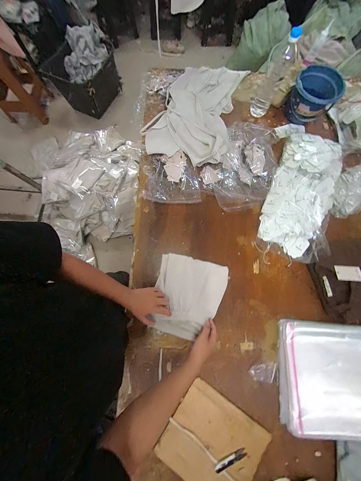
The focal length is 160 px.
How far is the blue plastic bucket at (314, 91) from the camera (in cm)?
71.3
